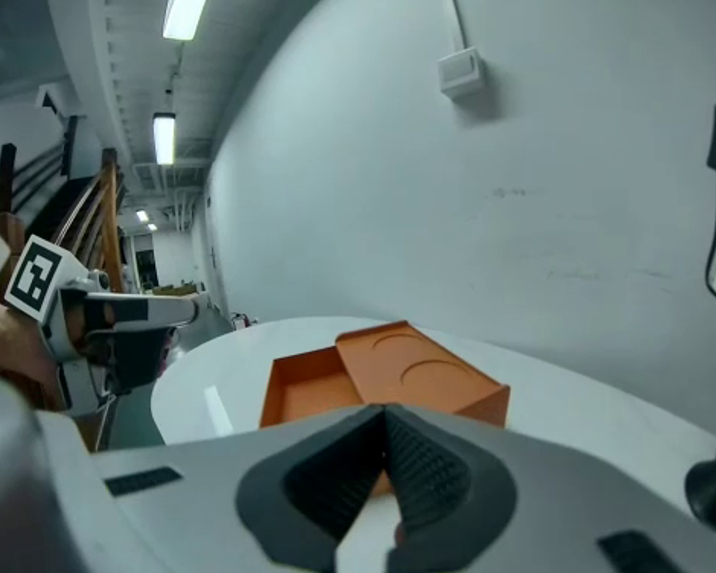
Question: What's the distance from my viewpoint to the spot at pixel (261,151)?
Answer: 1.23 m

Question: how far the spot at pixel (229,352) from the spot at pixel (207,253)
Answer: 3.58 m

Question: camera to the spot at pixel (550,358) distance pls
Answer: 0.34 m

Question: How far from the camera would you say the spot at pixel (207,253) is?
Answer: 3.38 m

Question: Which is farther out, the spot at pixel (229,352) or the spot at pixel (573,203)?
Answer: the spot at pixel (229,352)

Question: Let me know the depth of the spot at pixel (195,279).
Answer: 4.00 m

